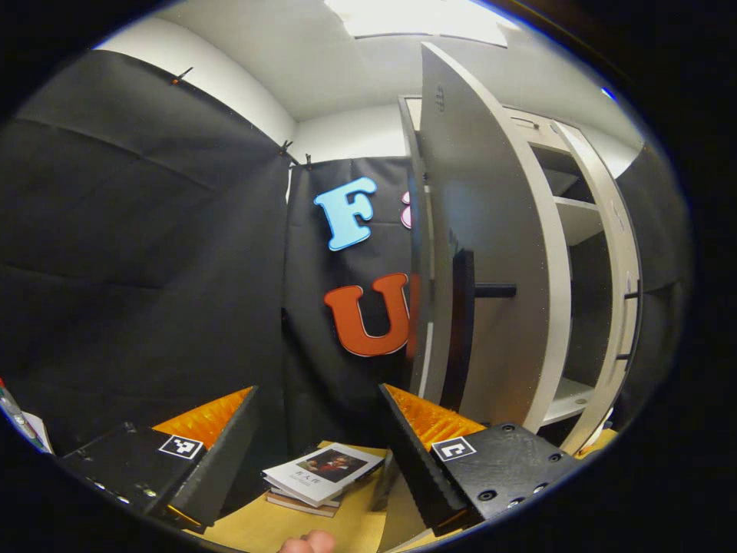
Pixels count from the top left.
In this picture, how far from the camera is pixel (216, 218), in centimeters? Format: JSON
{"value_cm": 62}
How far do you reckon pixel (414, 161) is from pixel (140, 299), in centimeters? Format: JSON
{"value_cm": 69}
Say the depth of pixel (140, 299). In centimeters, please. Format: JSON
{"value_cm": 41}
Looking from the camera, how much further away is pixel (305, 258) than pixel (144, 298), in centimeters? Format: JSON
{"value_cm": 53}
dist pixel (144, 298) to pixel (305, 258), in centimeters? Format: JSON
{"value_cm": 62}
